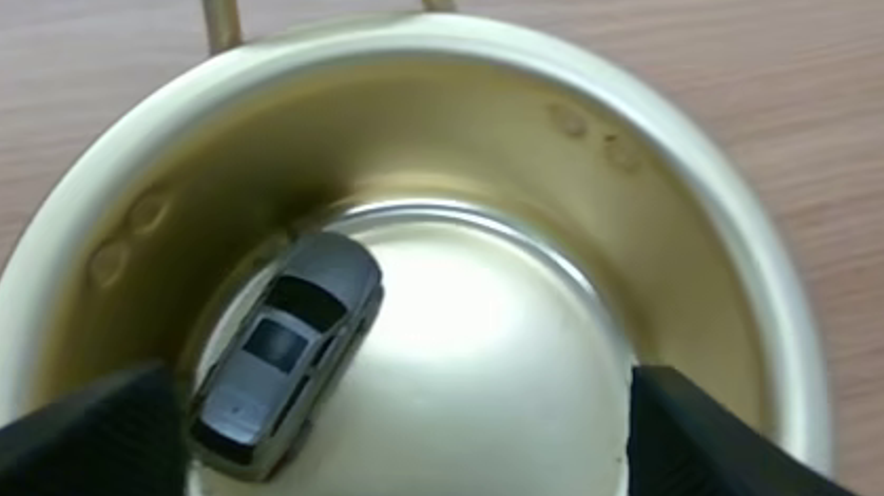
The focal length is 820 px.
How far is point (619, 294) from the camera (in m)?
0.23
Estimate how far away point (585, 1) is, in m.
0.28
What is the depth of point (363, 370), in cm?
22.3
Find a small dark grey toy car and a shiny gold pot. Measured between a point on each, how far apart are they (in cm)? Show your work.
Small dark grey toy car: at (300, 334), depth ~ 21.2 cm
Shiny gold pot: at (562, 235), depth ~ 23.4 cm
Offset across the image ~ 7.4 cm
Depth offset = 23.4 - 21.2 = 2.2 cm
Distance = sqrt(offset across the image**2 + depth offset**2) = sqrt(7.4**2 + 2.2**2) = 7.7 cm
